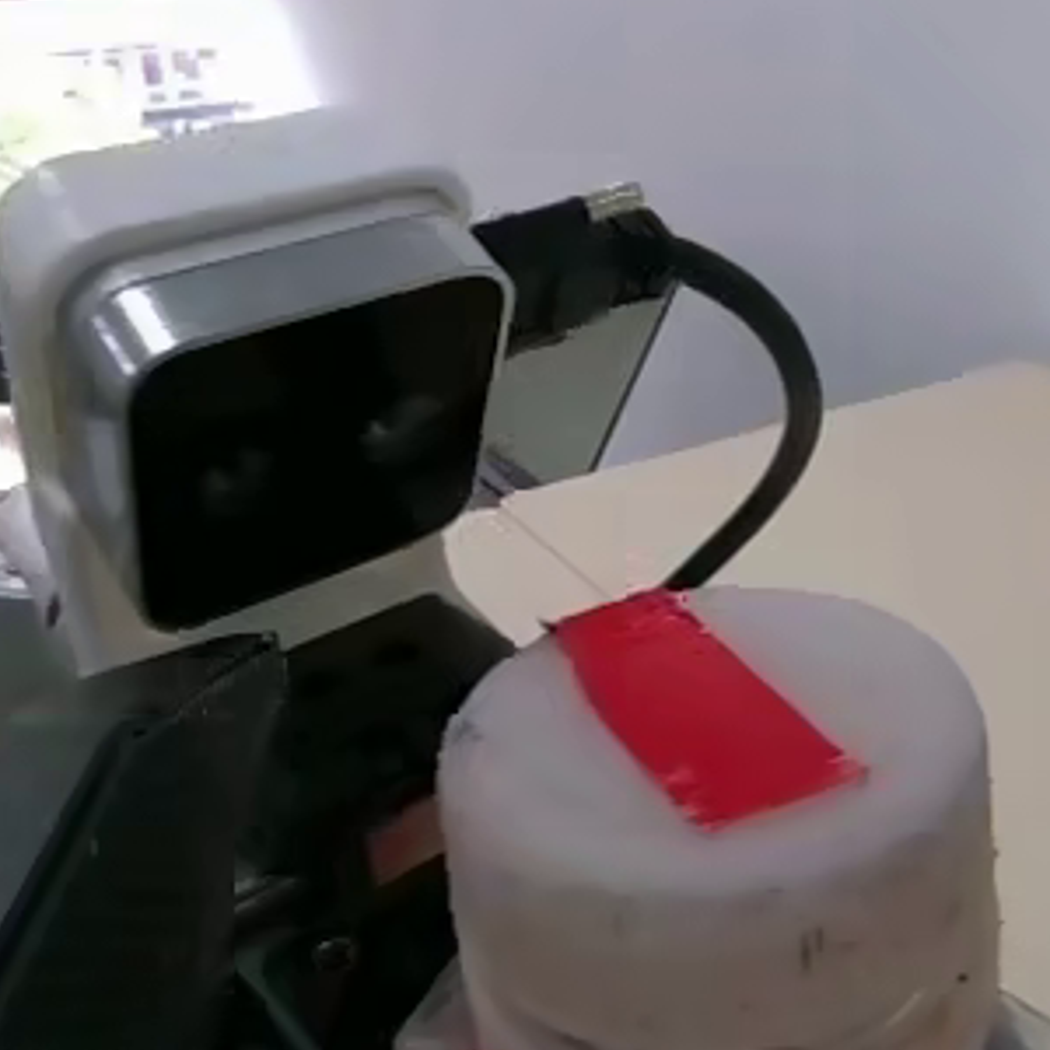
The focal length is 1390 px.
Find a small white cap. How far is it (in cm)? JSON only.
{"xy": [761, 992], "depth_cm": 8.4}
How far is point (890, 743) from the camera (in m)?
0.092
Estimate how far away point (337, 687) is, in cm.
16.5
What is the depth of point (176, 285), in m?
0.127
